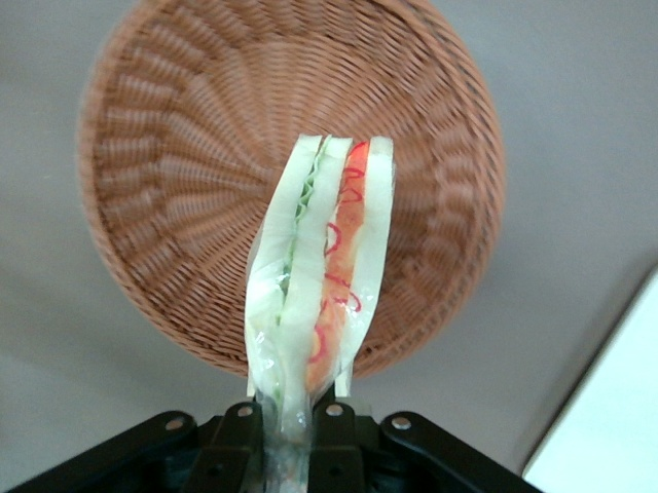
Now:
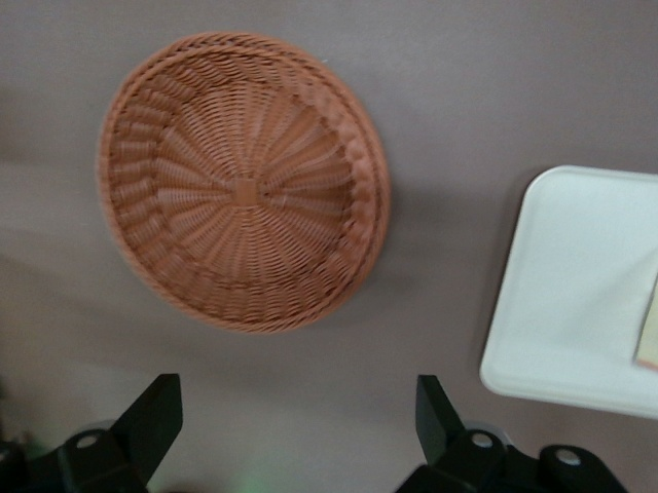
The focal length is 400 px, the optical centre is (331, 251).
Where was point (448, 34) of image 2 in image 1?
[619, 44]
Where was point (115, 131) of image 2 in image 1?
[124, 59]
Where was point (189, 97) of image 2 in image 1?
[242, 40]
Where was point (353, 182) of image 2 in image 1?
[434, 210]
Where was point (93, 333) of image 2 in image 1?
[25, 321]
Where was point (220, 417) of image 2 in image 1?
hidden
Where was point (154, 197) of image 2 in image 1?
[155, 165]
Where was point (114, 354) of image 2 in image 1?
[48, 355]
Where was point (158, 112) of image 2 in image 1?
[193, 49]
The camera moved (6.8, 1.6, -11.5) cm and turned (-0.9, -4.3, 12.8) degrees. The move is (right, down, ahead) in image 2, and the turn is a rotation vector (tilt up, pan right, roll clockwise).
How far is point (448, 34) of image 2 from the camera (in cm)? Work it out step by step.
Same point in image 1: (619, 44)
Lens distortion: small
With the camera's turn undone = (619, 44) rotated by (0.9, 4.3, -12.8) degrees = (611, -42)
Disparity in x = 611 - 448 = 163 px
Pixels from centre = 611 - 331 = 280 px
Depth = (focal length * move right - pixels from centre * move ahead) / disparity = (400 * 6.8 - 280 * (-11.5)) / 163 = (2720 - (-3220)) / 163 = 5940 / 163 = 36.4 cm
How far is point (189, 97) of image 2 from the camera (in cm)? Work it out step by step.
Same point in image 1: (242, 40)
Lens distortion: small
With the camera's turn undone = (242, 40) rotated by (0.9, 4.3, -12.8) degrees = (228, 57)
Disparity in y = 57 - 97 = -40 px
Pixels from centre = 57 - 251 = -194 px
Depth = (focal length * move down - pixels from centre * move ahead) / disparity = (400 * 1.6 - (-194) * (-11.5)) / (-40) = (640 - 2231) / (-40) = -1591 / (-40) = 39.8 cm
